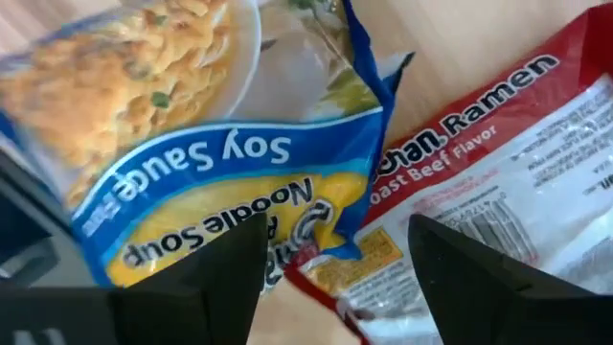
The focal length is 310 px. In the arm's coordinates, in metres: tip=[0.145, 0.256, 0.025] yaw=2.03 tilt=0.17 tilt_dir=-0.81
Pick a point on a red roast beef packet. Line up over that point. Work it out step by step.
Red roast beef packet: pixel (498, 182)
Going straight down, the gripper lands at: (341, 222)
Offset right in the image ≈ 0.054 m
Offset up in the image ≈ 0.015 m
Image right, in the arm's axes = (cos(yaw), sin(yaw)) = (cos(2.03), sin(2.03)) = (-0.443, 0.896)
Image up, in the arm's axes = (-sin(yaw), cos(yaw)) = (-0.896, -0.443)
Move = offset right · image right + offset up · image up = 0.054 · (-0.443, 0.896) + 0.015 · (-0.896, -0.443) = (-0.037, 0.042) m
New position = tip + move = (0.145, 0.256) + (-0.037, 0.042) = (0.108, 0.298) m
Length of the move = √((-0.037)² + 0.042²) = 0.056 m
Lined up already (within 0.02 m)? 0.056 ≥ 0.02, so no
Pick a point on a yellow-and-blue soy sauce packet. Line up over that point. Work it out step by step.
Yellow-and-blue soy sauce packet: pixel (212, 164)
Going straight down, the gripper lands at: (341, 222)
Offset right in the image ≈ -0.041 m
Offset up in the image ≈ 0.024 m
Image right, in the arm's axes = (cos(yaw), sin(yaw)) = (cos(2.03), sin(2.03)) = (-0.443, 0.896)
Image up, in the arm's axes = (-sin(yaw), cos(yaw)) = (-0.896, -0.443)
Move = offset right · image right + offset up · image up = -0.041 · (-0.443, 0.896) + 0.024 · (-0.896, -0.443) = (-0.003, -0.047) m
New position = tip + move = (0.145, 0.256) + (-0.003, -0.047) = (0.142, 0.209) m
Length of the move = √((-0.003)² + (-0.047)²) = 0.047 m
Lined up already (within 0.02 m)? 0.047 ≥ 0.02, so no
